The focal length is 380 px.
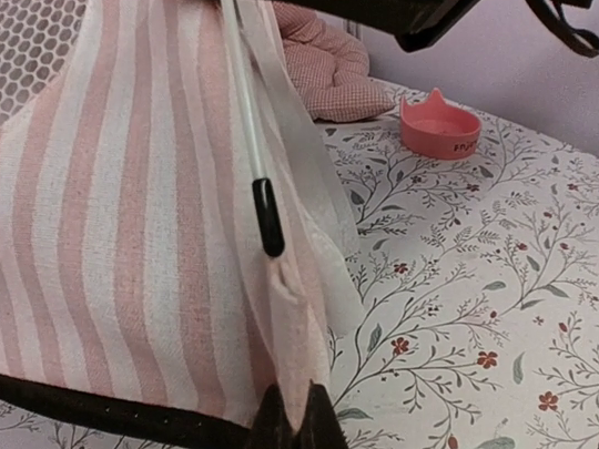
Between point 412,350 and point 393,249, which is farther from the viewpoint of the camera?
point 393,249

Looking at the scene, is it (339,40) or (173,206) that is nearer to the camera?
(173,206)

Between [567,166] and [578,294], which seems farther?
[567,166]

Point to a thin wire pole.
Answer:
[246, 113]

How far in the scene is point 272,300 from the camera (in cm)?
8.3

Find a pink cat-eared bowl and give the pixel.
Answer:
(439, 125)

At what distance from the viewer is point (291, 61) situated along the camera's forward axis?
676mm

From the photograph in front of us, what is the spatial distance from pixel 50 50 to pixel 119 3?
0.098 ft

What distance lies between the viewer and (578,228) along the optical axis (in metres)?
0.37

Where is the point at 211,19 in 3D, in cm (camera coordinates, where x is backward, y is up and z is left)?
(-8.6, 5.3, 2.3)

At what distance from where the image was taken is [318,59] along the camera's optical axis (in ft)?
2.31

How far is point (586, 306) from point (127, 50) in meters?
0.40

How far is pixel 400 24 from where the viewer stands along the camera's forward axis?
0.336 feet

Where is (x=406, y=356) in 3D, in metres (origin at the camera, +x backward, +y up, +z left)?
(-0.278, -0.104, -0.084)

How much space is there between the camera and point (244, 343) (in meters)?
0.09

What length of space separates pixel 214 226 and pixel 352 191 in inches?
14.96

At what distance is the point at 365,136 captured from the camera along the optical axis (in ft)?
1.87

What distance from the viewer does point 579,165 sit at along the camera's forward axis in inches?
18.79
